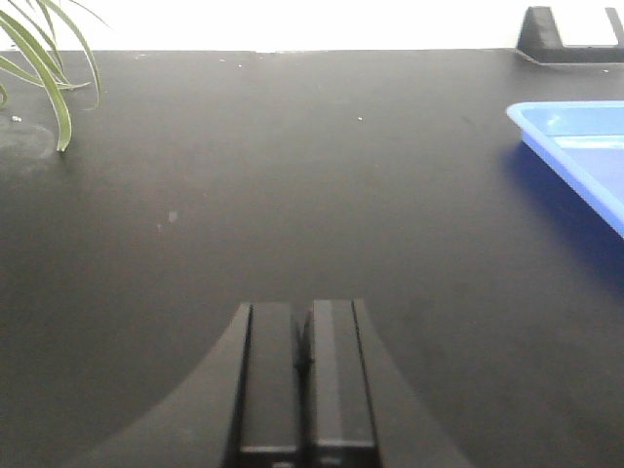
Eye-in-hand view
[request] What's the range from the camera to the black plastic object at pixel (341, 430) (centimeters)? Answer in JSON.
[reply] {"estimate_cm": 7.6}
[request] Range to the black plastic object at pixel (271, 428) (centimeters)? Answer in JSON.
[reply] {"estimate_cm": 7.9}
